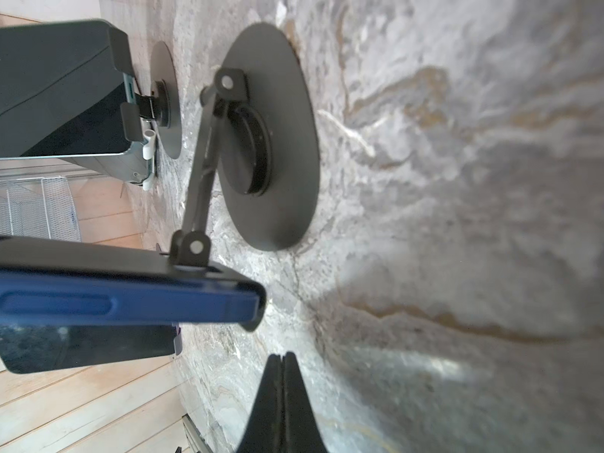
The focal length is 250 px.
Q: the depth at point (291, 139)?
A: Roughly 86 mm.
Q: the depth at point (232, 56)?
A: Roughly 104 mm.
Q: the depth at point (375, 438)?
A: Roughly 86 mm.
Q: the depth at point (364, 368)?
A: Roughly 83 mm.
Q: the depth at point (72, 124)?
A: Roughly 148 mm.
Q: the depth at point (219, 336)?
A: Roughly 211 mm.
